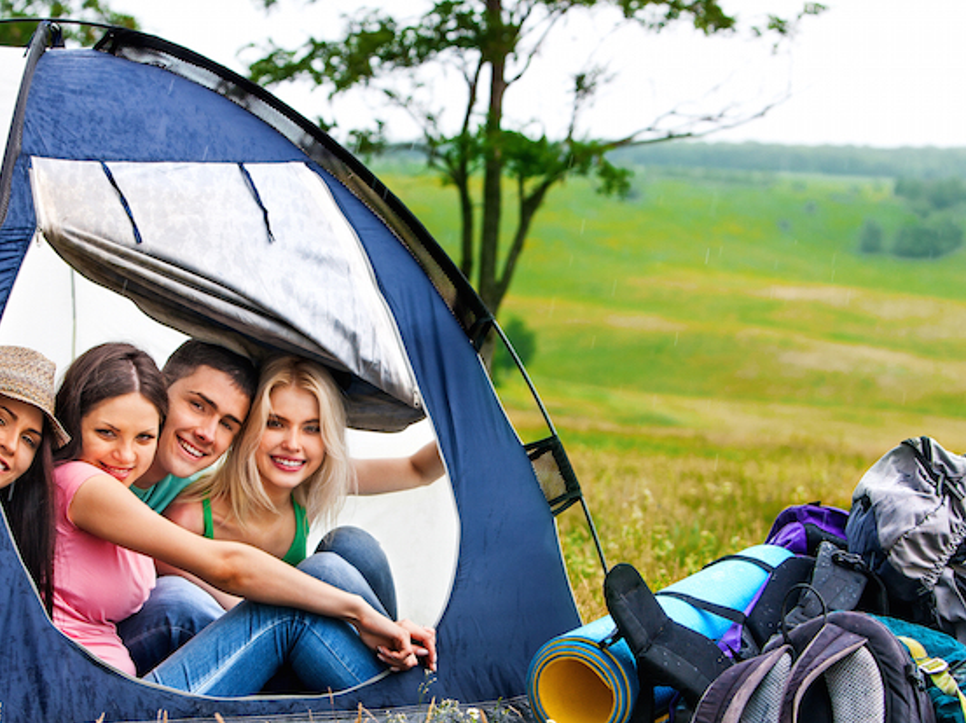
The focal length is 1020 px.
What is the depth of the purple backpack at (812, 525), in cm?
346.7
